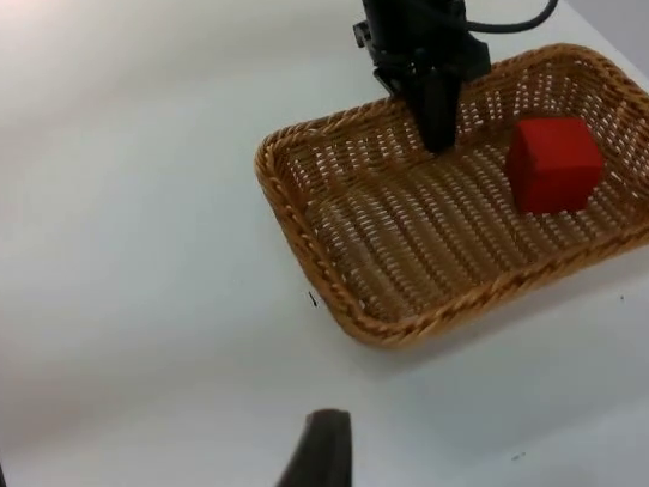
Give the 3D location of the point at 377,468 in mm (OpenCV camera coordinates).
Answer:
(36, 151, 486)

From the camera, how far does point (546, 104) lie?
66.5 cm

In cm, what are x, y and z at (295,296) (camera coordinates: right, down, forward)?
(-2.3, 4.1, 56.3)

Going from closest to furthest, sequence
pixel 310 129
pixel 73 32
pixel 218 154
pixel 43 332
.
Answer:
pixel 43 332 → pixel 310 129 → pixel 218 154 → pixel 73 32

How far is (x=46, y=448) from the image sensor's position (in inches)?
18.52

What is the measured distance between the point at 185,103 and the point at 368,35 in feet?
0.68

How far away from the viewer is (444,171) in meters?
0.64

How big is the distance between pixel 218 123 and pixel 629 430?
1.391ft

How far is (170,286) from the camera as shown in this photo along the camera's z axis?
1.825 feet

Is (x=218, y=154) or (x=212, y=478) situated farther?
(x=218, y=154)

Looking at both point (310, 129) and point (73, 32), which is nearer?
point (310, 129)

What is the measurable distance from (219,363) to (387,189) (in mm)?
208

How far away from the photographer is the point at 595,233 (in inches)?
23.78

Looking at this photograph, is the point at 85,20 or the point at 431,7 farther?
the point at 85,20

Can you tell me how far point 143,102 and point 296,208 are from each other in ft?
0.73

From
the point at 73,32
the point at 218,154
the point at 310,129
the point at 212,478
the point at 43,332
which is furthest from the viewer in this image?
the point at 73,32

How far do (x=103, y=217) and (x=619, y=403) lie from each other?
421 mm

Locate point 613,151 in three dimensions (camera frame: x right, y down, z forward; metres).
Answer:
(0.247, -0.079, 0.630)

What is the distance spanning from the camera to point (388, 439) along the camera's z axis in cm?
50.0

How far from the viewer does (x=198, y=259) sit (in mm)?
575

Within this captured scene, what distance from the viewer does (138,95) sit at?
679 mm

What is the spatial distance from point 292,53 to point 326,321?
31.6cm

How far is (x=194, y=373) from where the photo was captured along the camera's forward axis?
51.3cm
